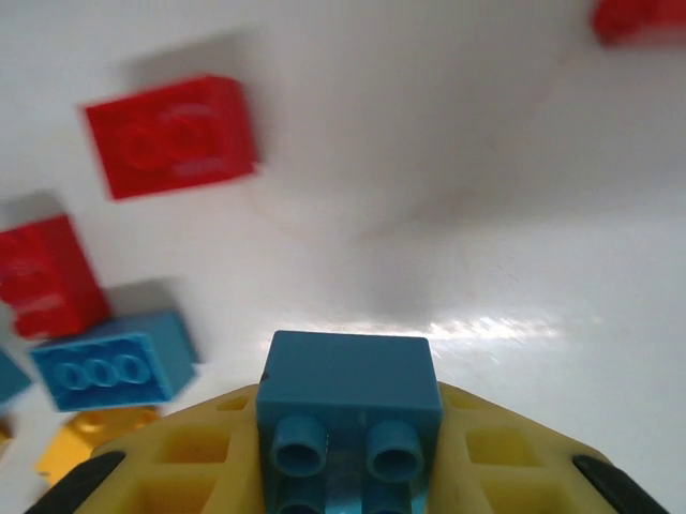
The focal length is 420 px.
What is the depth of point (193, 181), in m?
0.13
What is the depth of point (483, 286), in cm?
14.3
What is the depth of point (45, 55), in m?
0.16
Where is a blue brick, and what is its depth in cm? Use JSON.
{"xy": [351, 411], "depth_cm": 7.0}
